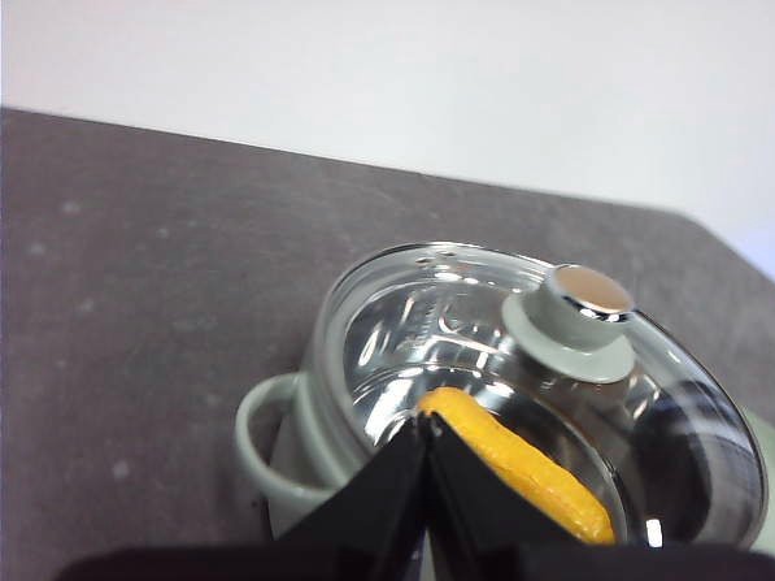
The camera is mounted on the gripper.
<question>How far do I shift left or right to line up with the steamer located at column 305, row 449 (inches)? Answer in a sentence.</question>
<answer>The sideways correction needed to align the end effector with the steamer located at column 305, row 449 is 2.0 inches to the left.</answer>
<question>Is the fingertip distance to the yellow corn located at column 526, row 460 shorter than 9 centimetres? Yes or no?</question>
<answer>no</answer>
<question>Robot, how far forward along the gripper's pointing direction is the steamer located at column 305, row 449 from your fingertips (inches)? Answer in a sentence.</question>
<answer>Depth-wise, along the approach, the steamer located at column 305, row 449 lies in front of the fingers by 4.1 inches.</answer>
